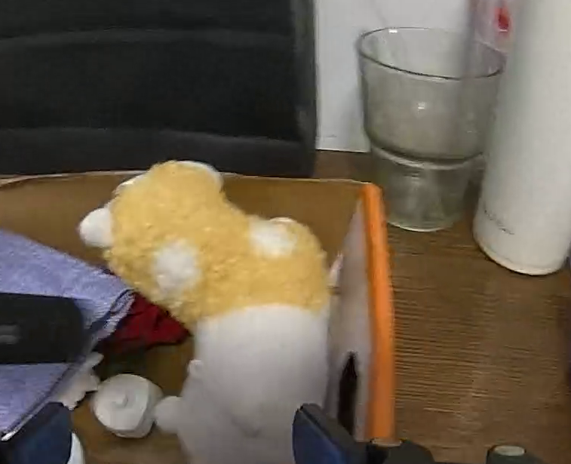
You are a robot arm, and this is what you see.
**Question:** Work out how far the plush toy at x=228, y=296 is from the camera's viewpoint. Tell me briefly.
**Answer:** It's roughly 21.4 centimetres from the lens.

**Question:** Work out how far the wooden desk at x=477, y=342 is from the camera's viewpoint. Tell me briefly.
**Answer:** It's roughly 27.1 centimetres from the lens.

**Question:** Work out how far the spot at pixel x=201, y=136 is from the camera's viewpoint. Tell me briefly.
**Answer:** It's roughly 31.1 centimetres from the lens.

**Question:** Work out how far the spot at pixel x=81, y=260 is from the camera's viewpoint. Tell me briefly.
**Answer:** It's roughly 25.3 centimetres from the lens.

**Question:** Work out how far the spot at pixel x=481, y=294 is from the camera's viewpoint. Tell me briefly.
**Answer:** It's roughly 29.7 centimetres from the lens.

